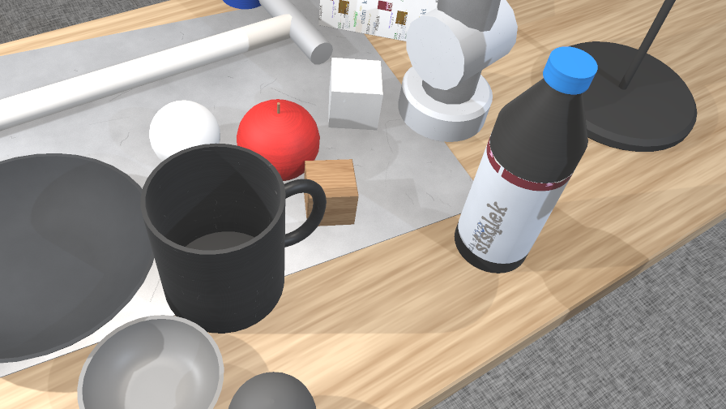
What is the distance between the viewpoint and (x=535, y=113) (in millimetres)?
409

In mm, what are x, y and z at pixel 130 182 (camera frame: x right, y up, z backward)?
(-182, 17, -494)

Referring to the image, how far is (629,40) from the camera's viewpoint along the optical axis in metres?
0.746

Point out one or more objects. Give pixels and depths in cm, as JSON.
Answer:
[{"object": "ball", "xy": [182, 128], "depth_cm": 51.2}, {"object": "bottle", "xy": [527, 165], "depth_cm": 42.3}, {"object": "block", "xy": [355, 93], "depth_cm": 57.2}, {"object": "mug", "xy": [219, 217], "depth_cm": 49.9}]

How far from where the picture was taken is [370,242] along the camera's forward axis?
52.8 cm

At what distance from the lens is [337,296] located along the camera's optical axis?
1.623 ft

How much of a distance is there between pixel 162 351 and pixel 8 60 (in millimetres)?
360

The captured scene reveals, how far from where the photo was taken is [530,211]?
1.500 ft

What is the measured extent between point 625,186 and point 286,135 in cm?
32.5

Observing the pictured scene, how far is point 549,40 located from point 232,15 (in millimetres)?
360

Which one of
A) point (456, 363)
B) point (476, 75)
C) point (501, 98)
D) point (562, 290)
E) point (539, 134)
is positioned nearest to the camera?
point (539, 134)

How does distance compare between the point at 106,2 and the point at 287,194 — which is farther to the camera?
the point at 106,2

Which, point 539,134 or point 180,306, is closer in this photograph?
point 539,134

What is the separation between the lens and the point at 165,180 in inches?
17.01

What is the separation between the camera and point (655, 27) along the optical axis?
0.601 metres

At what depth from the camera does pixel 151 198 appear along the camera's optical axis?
419 millimetres

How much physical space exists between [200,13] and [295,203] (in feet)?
0.925

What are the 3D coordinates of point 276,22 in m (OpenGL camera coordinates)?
(-0.089, 0.188, -0.656)
